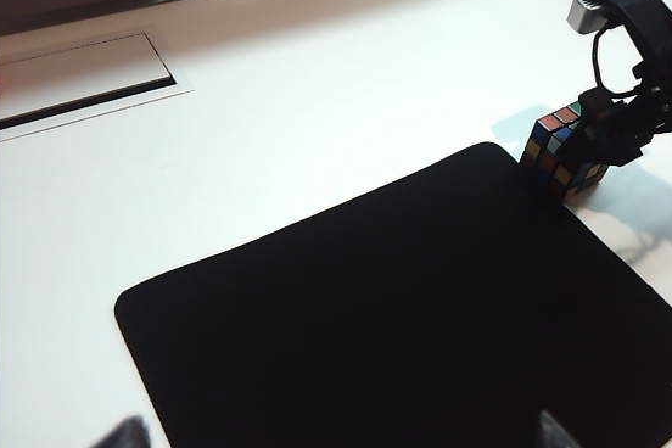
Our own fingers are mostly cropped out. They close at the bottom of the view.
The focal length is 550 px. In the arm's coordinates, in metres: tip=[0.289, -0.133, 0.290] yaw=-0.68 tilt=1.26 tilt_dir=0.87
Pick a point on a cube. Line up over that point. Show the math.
Cube: pixel (563, 149)
Spot straight below the gripper: below the image
Offset right in the image ~ 0.167 m
Offset up in the image ~ 0.334 m
Image right, in the arm's axes = (cos(yaw), sin(yaw)) = (cos(-0.68), sin(-0.68)) = (0.778, -0.629)
Image up, in the arm's axes = (-sin(yaw), cos(yaw)) = (0.629, 0.778)
Move = offset right * image right + offset up * image up = 0.167 * (0.778, -0.629) + 0.334 * (0.629, 0.778) = (0.340, 0.155) m
Target = tip + move = (0.289, -0.133) + (0.340, 0.155) = (0.629, 0.022) m
Length of the move = sqrt(0.340**2 + 0.155**2) = 0.374 m
Lined up before moving (within 0.02 m)? 0.374 >= 0.02, so no
